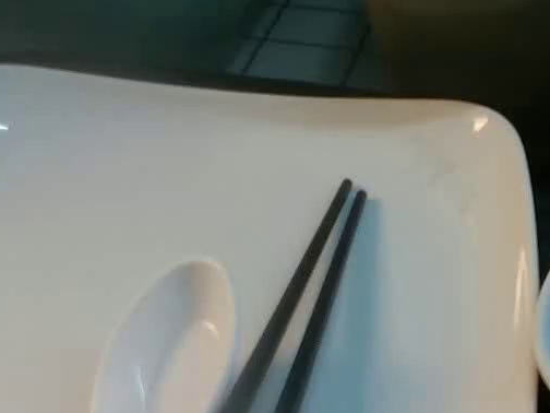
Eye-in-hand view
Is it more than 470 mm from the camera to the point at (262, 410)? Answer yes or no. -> No
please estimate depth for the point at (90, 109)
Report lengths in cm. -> 42.2
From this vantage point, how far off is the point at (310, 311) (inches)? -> 13.2
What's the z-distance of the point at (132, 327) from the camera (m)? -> 0.315
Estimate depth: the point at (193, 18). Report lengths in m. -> 0.451
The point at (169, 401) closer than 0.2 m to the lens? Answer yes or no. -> No
